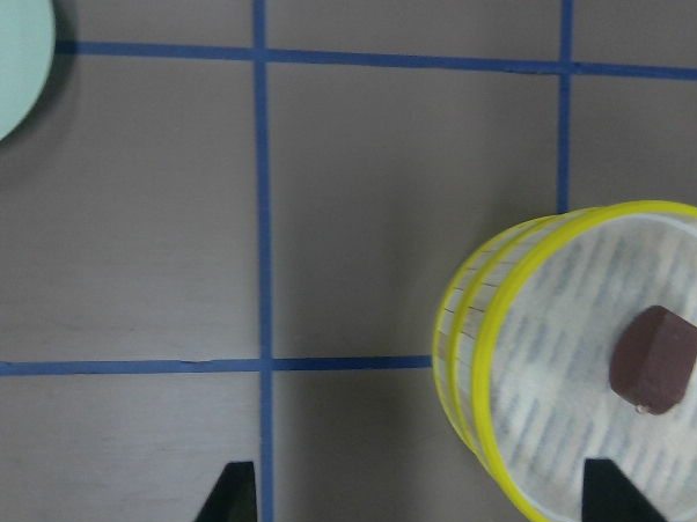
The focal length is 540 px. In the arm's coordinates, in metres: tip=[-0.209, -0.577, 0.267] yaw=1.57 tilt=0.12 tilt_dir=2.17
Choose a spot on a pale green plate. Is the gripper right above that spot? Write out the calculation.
Pale green plate: pixel (27, 20)
Going straight down, the gripper lands at: (355, 339)
Gap right in the picture ≈ -0.235 m
Gap up in the picture ≈ 0.238 m
Picture right, in the arm's axes = (cos(yaw), sin(yaw)) = (cos(1.57), sin(1.57)) = (0.001, 1.000)
Picture up, in the arm's axes = (-sin(yaw), cos(yaw)) = (-1.000, 0.001)
Move = gap right * picture right + gap up * picture up = -0.235 * (0.001, 1.000) + 0.238 * (-1.000, 0.001) = (-0.238, -0.235) m
Goal = tip + move = (-0.209, -0.577) + (-0.238, -0.235) = (-0.447, -0.812) m
Distance to move = sqrt((-0.238)^2 + (-0.235)^2) = 0.334 m
Lined up (within 0.02 m)? 0.334 >= 0.02, so no
